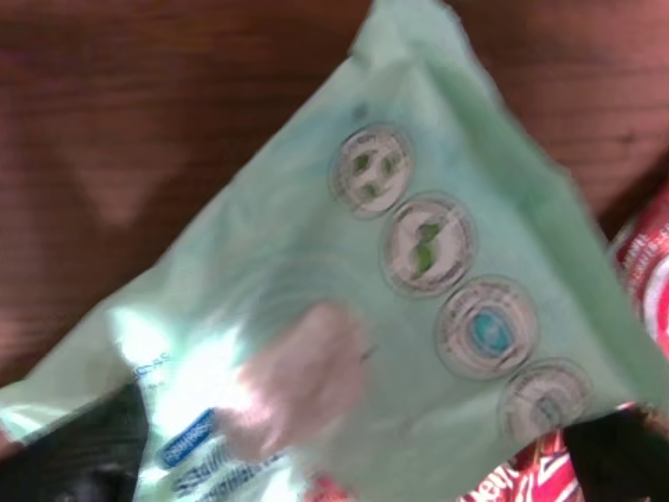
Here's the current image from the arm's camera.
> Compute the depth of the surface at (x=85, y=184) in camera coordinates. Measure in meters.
0.093
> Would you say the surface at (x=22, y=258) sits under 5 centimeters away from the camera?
no
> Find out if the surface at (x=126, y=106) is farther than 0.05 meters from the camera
yes
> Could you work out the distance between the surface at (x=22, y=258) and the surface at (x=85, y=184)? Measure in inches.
0.9
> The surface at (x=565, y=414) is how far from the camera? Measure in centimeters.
7.9
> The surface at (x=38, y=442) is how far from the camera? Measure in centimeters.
6.9
